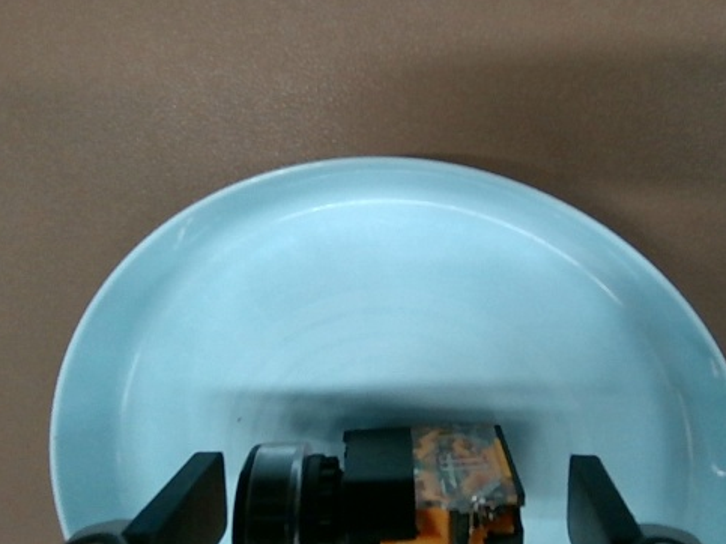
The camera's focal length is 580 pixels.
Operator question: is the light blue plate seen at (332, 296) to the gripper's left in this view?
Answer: yes
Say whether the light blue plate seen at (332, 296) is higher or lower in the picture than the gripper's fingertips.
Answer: higher
